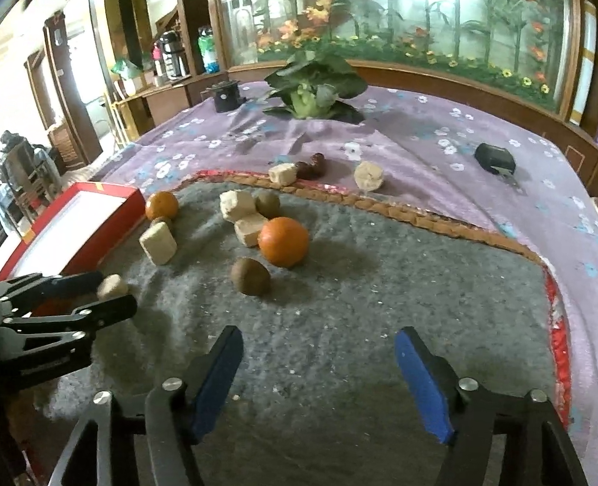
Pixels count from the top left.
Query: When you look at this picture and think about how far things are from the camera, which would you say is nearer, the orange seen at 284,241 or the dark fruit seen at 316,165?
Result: That's the orange.
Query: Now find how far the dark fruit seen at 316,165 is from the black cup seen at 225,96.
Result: ~354 millimetres
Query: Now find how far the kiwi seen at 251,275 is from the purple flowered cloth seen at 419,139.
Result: Close to 310 millimetres.
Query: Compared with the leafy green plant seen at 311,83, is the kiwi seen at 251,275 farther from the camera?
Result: No
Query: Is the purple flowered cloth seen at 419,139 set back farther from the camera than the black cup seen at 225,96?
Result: No
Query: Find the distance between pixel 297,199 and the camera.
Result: I'd estimate 233 millimetres.
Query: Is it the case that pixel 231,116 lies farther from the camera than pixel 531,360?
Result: Yes
